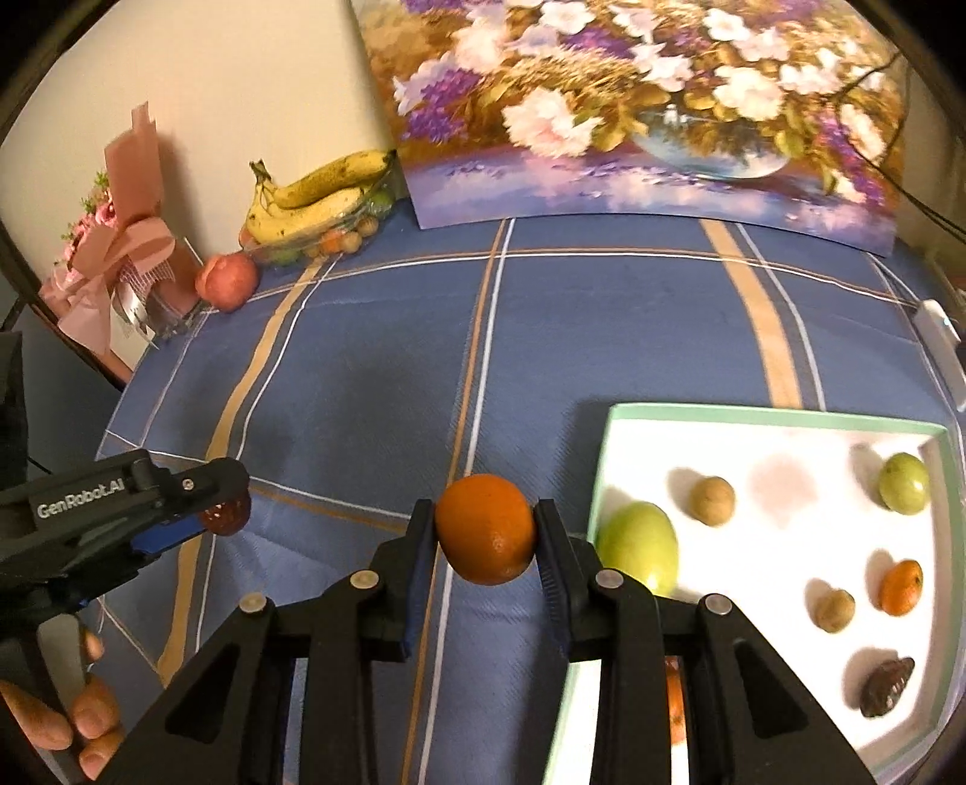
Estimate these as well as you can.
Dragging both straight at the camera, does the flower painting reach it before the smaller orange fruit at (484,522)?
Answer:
No.
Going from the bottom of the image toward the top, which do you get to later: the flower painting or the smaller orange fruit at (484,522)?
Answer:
The flower painting.
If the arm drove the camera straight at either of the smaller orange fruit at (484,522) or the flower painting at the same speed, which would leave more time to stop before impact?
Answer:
The flower painting.
